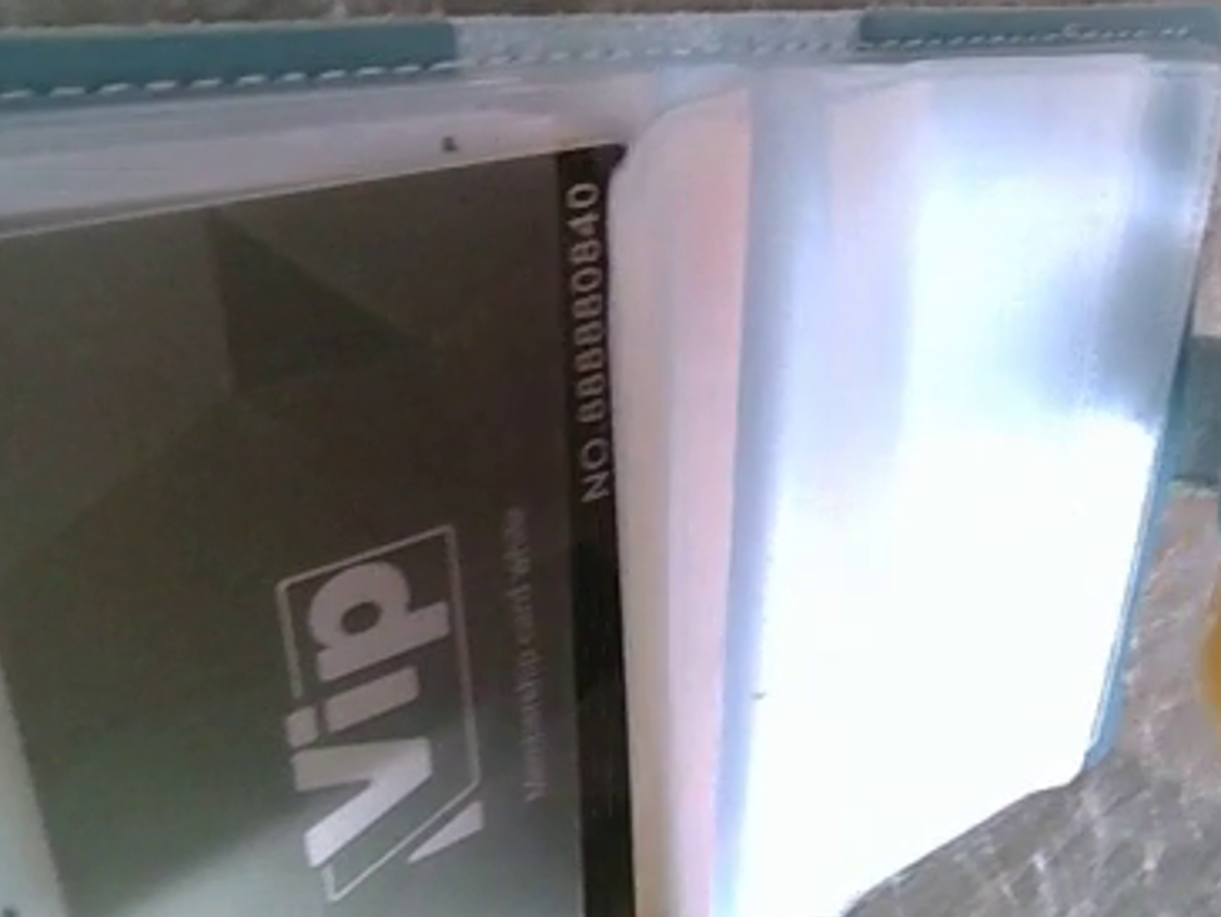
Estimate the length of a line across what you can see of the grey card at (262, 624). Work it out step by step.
Physical size ≈ 4.8 cm
Opposite edges: (1, 663), (613, 572)
Size in the image = sqrt((613 - 1)^2 + (663 - 572)^2) = 619 px
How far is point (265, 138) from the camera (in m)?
0.08
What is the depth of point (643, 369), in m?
0.11
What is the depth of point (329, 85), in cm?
9.1
